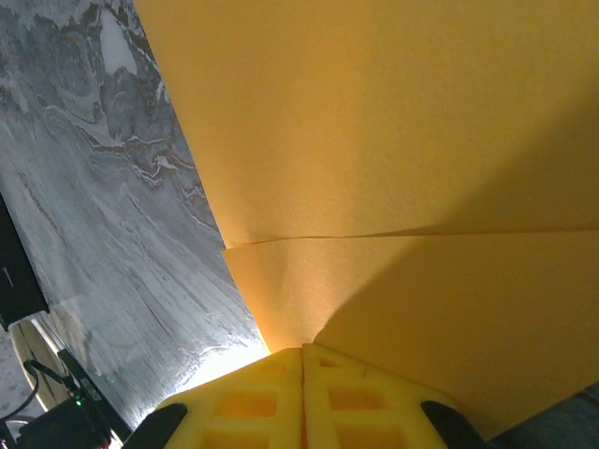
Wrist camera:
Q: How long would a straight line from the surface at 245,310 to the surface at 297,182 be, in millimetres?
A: 51 mm.
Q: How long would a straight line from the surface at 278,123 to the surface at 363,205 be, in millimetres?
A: 24 mm.
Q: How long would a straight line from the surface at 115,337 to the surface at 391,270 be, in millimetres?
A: 232 mm.
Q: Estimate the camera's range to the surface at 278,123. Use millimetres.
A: 72 mm.
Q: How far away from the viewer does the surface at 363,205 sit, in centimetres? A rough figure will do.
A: 7 cm.
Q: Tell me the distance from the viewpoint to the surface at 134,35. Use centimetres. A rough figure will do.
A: 10 cm.
